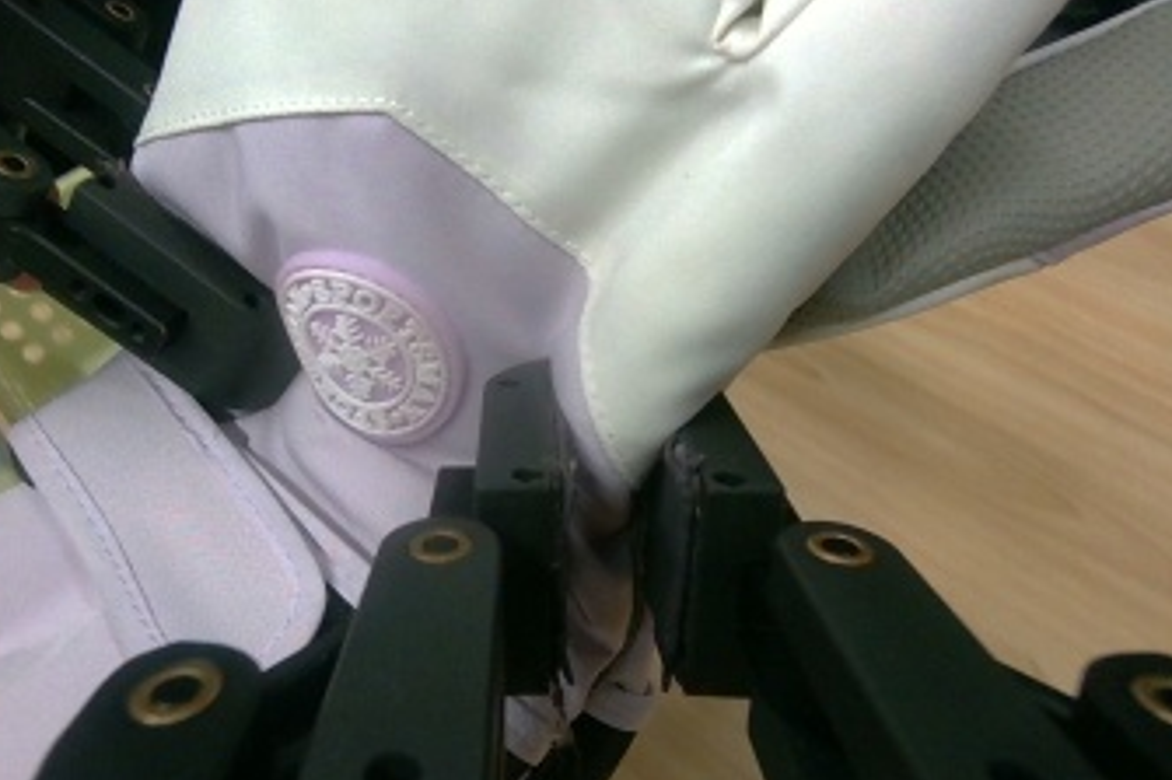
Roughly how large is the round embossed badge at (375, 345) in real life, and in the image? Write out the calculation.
True span ≈ 2.6 cm
Edges: (329, 252), (421, 436)
Span in the image = sqrt((421 - 329)^2 + (436 - 252)^2) = 206 px
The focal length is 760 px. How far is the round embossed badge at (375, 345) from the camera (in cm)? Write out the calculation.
Depth = focal length * true span / span in the image = 760 * 2.6 / 206 = 9.6 cm
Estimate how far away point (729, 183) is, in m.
0.07
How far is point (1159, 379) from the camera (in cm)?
29.0
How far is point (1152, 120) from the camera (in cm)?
8.2
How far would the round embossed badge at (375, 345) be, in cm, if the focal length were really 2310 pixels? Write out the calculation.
Depth = focal length * true span / span in the image = 2310 * 2.6 / 206 = 29.2 cm
